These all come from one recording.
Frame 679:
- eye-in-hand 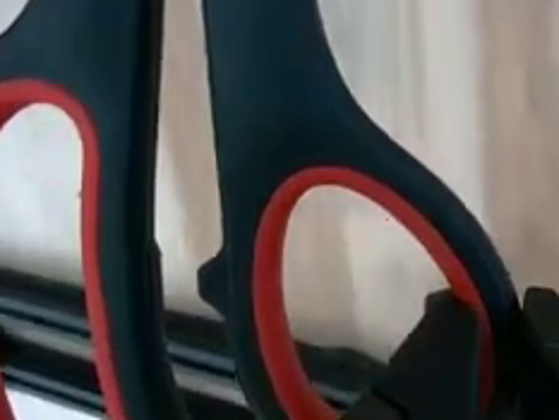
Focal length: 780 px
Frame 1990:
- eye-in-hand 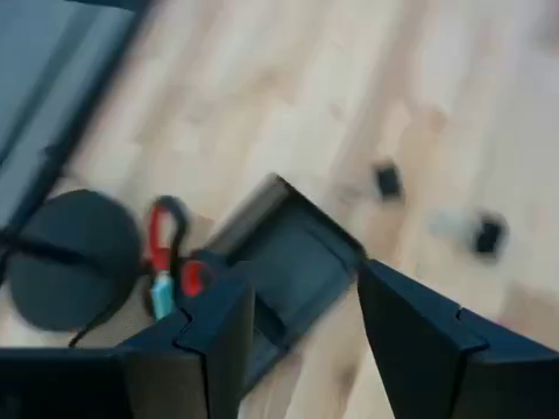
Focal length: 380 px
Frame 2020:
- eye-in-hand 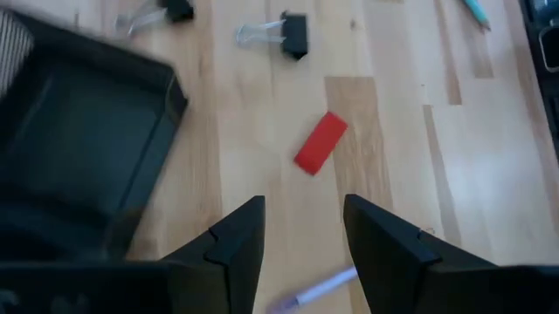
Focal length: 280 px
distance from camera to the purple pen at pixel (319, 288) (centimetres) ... 19.7
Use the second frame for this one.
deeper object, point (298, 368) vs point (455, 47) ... point (455, 47)
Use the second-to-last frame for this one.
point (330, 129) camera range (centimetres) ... 38.8
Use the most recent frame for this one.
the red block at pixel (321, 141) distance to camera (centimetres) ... 21.6
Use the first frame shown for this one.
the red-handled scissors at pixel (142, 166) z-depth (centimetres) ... 10.6
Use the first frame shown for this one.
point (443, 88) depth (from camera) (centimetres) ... 24.4
